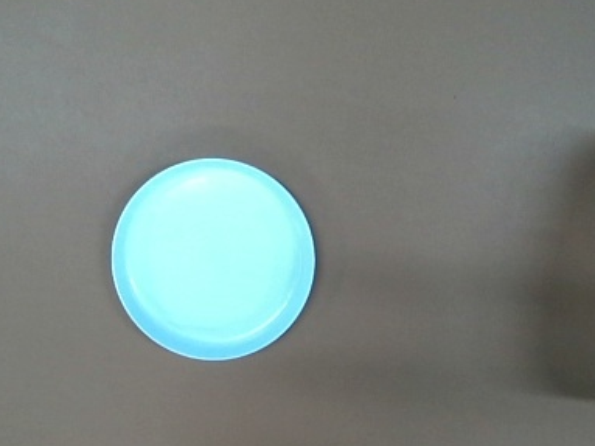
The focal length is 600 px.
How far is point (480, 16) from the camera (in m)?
0.526
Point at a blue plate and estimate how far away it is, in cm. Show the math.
Pixel: (212, 240)
Endpoints: (112, 259), (314, 259)
Span in pixels = 314 - 112 = 202 px
True span ≈ 18.5 cm
Depth = focal length · true span / span in pixels = 600 · 18.5 / 202 = 55.0 cm
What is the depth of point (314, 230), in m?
0.565
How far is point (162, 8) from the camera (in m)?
0.523
